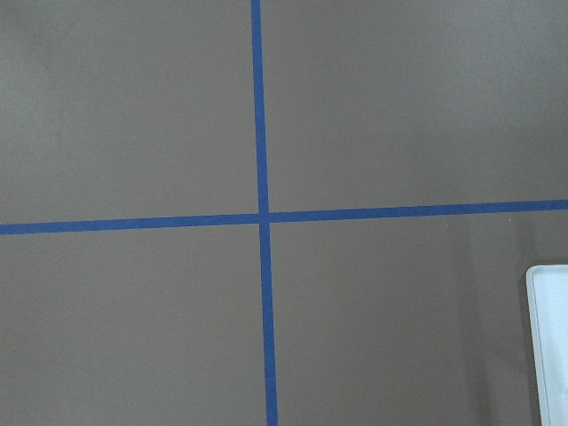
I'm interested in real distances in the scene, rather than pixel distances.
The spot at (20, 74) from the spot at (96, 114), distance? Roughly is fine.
0.09 m
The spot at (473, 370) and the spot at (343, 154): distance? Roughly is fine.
0.24 m
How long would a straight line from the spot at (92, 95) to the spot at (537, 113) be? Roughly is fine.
0.46 m
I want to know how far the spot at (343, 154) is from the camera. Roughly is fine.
0.42 m
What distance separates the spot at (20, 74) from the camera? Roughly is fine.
0.43 m
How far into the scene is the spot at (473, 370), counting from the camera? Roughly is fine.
0.39 m
